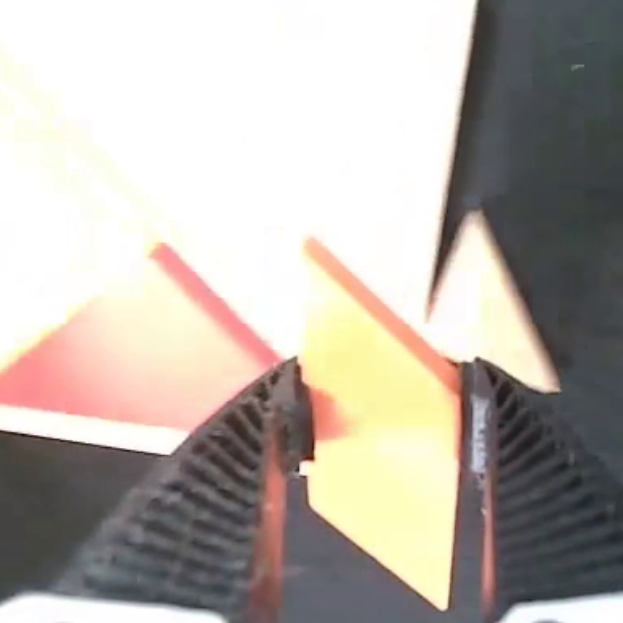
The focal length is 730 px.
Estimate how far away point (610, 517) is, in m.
0.094
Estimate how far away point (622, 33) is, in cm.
14.6
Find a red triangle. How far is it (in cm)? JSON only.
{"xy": [157, 350], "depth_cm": 17.9}
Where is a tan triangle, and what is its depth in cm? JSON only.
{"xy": [481, 317], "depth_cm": 17.3}
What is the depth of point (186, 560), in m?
0.086
